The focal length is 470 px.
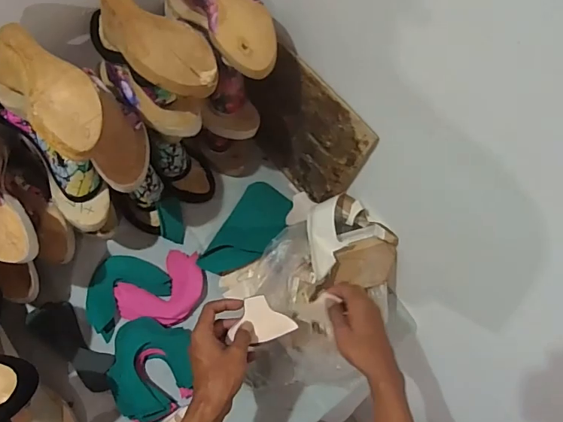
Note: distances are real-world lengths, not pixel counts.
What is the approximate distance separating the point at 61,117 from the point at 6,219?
0.172 m

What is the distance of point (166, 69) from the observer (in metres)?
0.508

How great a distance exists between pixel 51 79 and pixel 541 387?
2.477 feet

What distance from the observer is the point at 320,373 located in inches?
25.11

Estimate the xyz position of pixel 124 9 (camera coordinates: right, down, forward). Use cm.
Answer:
(-19.8, -26.1, 53.2)

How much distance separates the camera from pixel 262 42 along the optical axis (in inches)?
22.48

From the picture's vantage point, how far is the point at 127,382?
63.1 centimetres

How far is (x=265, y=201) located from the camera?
82.8cm

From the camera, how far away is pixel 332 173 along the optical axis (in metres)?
0.742

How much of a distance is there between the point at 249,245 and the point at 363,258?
7.38 inches

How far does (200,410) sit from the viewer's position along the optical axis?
1.502 feet

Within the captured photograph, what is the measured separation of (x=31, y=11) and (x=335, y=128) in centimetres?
52.9

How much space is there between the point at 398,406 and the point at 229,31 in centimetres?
50.2

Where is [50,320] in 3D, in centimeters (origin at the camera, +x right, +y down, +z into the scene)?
(-36.8, 17.3, 66.1)

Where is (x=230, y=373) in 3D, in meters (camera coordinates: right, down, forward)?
(-0.056, 0.178, 0.485)

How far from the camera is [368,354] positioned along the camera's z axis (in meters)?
0.514

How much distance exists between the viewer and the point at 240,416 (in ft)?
2.223
